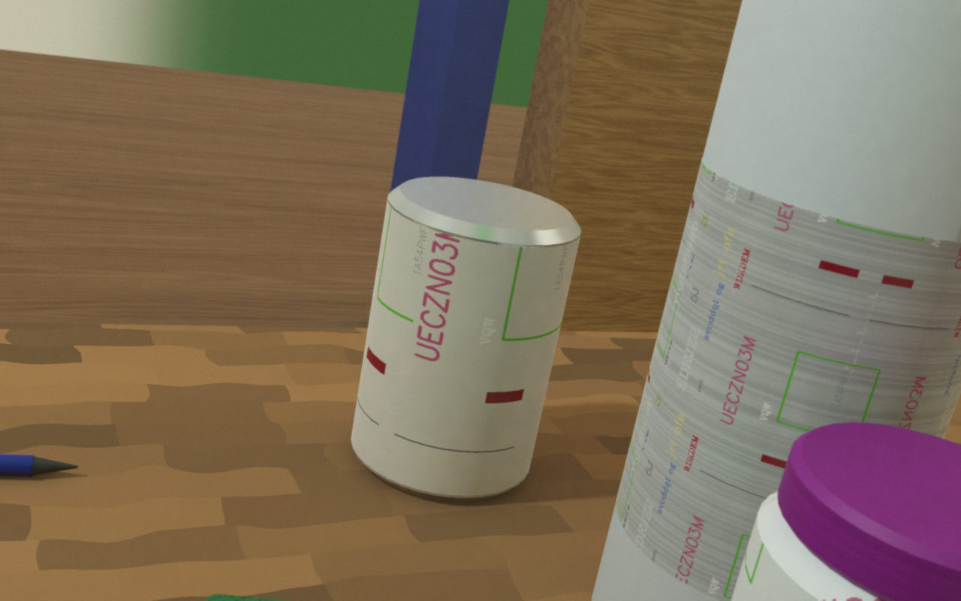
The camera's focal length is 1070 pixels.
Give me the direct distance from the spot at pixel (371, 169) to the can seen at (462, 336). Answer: 313.3 centimetres
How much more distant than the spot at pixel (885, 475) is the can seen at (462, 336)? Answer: 14.3 centimetres
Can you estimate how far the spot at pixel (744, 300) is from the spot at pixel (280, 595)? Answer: 17.1 centimetres
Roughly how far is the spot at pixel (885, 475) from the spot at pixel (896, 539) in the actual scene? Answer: 2.7 centimetres
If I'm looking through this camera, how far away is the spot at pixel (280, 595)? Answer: 33.7 centimetres
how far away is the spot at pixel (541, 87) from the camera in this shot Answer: 186.8 centimetres
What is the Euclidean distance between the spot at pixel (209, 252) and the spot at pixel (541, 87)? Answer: 96.9 centimetres
